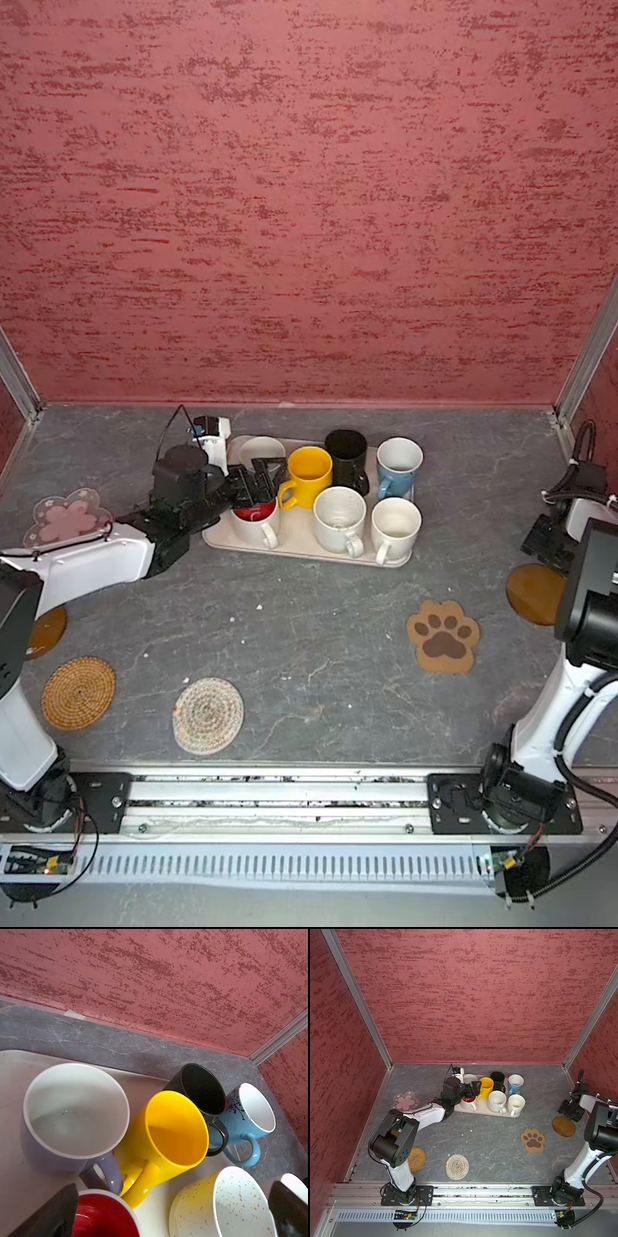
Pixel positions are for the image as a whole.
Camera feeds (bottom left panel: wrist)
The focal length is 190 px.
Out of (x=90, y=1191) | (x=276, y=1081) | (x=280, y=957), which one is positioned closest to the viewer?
(x=90, y=1191)

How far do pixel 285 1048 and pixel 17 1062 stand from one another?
2.417 feet

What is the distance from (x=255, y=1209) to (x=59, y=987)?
41.6cm

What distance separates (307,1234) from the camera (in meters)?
0.064

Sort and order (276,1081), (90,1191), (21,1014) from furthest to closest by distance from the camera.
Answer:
1. (276,1081)
2. (21,1014)
3. (90,1191)

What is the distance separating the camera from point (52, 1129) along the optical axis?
23.7 cm

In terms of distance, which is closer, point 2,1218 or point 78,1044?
point 2,1218

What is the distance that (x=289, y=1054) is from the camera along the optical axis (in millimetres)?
622

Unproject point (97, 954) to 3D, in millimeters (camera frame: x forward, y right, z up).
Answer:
(309, -85, 184)

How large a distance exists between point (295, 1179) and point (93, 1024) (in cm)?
39.4

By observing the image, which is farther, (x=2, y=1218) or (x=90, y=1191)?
(x=2, y=1218)

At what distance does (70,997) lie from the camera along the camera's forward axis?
360 mm

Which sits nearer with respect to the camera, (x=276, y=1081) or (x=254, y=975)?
(x=254, y=975)

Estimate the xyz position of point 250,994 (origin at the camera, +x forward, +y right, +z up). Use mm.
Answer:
(447, 235, 201)

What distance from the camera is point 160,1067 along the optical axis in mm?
399

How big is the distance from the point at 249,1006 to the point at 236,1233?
464 mm

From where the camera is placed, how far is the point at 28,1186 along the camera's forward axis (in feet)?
0.666

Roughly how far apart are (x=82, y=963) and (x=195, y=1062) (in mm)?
294

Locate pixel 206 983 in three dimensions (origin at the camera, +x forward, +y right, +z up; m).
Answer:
(0.394, 0.110, 0.193)

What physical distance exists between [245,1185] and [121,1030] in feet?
1.070

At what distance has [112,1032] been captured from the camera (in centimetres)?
38.3

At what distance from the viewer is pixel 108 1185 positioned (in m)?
0.172

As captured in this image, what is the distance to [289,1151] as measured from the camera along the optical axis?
0.471 meters
